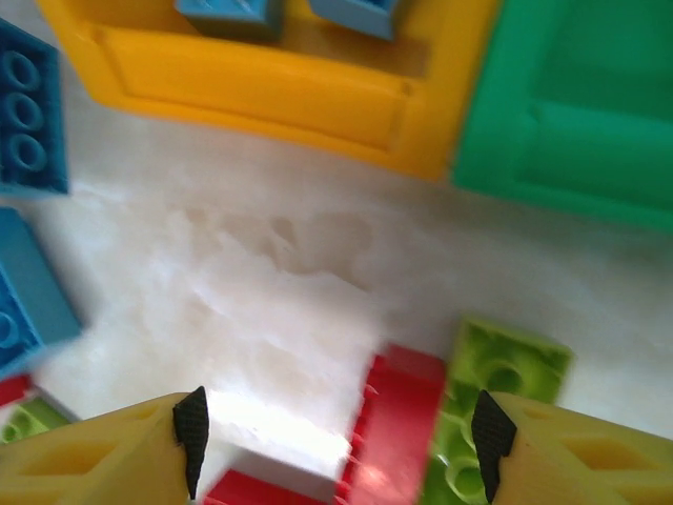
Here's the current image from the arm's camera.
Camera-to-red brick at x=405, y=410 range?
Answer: 11.9 centimetres
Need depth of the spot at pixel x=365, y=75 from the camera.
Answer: 10.5 centimetres
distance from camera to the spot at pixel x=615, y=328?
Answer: 13.6 centimetres
